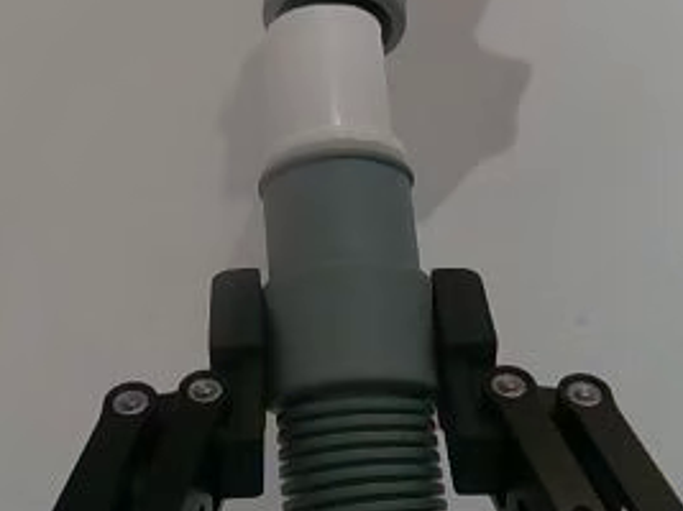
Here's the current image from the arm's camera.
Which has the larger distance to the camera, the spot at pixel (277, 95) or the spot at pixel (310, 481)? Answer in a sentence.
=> Between the spot at pixel (277, 95) and the spot at pixel (310, 481), the more distant from the lens is the spot at pixel (277, 95).
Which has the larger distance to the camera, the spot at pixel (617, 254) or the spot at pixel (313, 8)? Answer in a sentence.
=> Between the spot at pixel (617, 254) and the spot at pixel (313, 8), the more distant from the lens is the spot at pixel (617, 254).
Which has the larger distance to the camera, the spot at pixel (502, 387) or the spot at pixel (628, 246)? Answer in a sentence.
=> Between the spot at pixel (502, 387) and the spot at pixel (628, 246), the more distant from the lens is the spot at pixel (628, 246).
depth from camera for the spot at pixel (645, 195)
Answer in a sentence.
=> The estimated depth of the spot at pixel (645, 195) from the camera is 11.0 inches.
